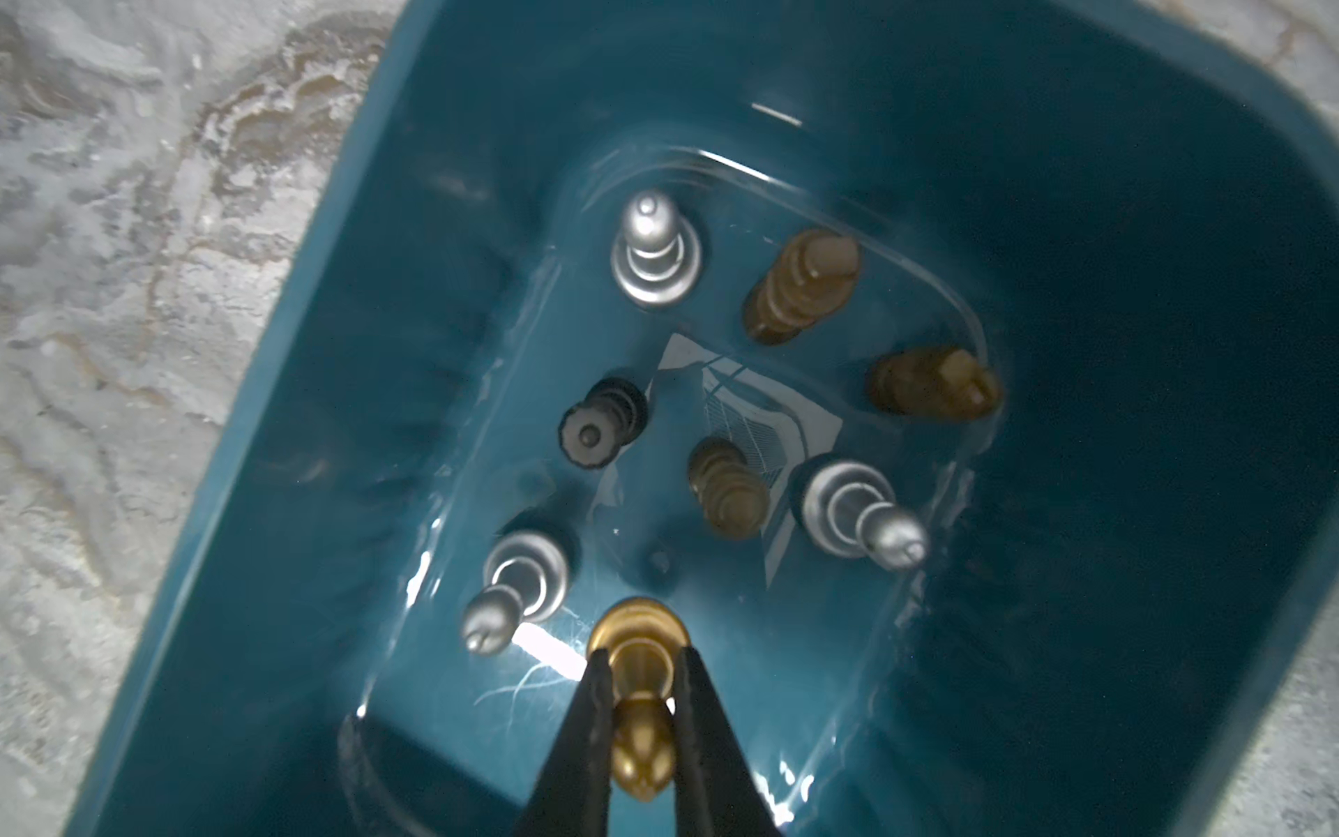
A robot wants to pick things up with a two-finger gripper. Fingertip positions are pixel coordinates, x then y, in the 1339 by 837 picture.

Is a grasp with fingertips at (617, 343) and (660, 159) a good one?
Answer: Yes

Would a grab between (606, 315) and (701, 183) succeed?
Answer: Yes

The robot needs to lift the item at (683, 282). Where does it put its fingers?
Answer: [[599, 252], [723, 272]]

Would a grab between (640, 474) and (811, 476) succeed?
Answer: Yes

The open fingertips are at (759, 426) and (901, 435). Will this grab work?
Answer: No

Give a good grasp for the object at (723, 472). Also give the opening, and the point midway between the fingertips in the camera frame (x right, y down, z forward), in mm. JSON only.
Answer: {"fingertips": [[660, 514], [779, 435]], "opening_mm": 36, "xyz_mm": [18, 16, 121]}

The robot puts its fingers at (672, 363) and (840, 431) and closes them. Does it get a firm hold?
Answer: No

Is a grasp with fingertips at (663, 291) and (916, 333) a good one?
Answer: Yes

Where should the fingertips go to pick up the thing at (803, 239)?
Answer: [[713, 234], [858, 375]]

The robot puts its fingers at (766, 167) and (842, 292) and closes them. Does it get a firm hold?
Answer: No

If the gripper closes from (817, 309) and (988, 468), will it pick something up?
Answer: No

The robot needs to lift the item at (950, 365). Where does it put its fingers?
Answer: [[855, 430], [951, 345]]

